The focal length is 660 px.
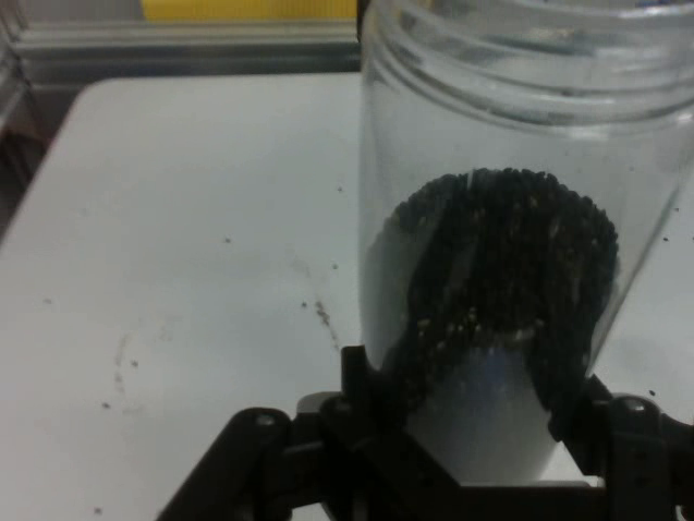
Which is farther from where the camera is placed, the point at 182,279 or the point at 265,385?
the point at 182,279

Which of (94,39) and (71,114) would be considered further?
(94,39)

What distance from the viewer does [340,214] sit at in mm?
452

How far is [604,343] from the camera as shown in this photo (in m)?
0.364

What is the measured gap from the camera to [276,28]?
74.3 cm

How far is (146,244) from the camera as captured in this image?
438 millimetres

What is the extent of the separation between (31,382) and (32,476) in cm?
5.9

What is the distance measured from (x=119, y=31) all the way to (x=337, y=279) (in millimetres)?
494

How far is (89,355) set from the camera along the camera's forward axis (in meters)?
0.376

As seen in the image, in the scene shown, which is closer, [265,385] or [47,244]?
[265,385]

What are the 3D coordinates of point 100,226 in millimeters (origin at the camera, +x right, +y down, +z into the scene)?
(-168, -23, 453)

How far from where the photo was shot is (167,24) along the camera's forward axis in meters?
0.751

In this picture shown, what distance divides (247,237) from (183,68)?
376 mm

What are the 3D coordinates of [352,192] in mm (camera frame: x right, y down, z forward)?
(4, -49, 468)

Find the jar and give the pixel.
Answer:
[511, 250]

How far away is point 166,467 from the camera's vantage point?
326mm

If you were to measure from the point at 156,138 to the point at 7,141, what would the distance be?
0.339m

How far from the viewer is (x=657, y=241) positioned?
1.380 ft
